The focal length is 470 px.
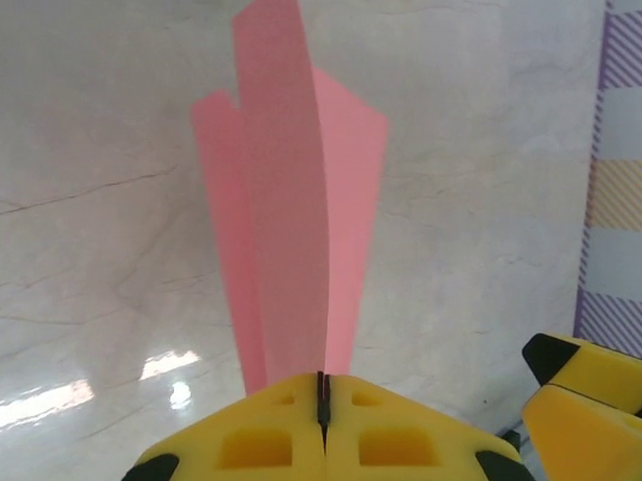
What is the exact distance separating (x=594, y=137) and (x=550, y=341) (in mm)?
404

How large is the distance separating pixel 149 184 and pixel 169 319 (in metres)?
0.06

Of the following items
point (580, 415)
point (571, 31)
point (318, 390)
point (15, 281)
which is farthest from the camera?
point (571, 31)

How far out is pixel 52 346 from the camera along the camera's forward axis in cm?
18.4

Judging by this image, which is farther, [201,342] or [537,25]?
[537,25]

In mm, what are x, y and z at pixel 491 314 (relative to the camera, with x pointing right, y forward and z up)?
(155, 431, -68)

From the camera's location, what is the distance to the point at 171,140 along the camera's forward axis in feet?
0.67

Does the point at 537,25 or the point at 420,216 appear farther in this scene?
the point at 537,25

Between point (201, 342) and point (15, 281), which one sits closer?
point (15, 281)

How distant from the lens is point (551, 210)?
1.605 ft

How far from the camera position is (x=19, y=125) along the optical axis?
165 millimetres

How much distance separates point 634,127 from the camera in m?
0.55

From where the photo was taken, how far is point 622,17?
53.6 cm

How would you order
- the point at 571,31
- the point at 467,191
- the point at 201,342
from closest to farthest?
the point at 201,342
the point at 467,191
the point at 571,31

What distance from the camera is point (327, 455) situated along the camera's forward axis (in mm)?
64

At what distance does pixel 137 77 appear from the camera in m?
0.19

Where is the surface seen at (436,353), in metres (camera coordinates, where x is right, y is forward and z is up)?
(0.091, 0.375, -0.089)

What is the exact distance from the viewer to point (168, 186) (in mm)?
205

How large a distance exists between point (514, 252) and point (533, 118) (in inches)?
4.98

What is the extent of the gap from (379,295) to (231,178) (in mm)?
140

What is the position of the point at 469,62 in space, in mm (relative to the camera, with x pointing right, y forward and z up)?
(112, 349, 134)

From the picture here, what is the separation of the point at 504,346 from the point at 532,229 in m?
0.12

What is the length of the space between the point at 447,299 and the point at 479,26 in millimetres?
211
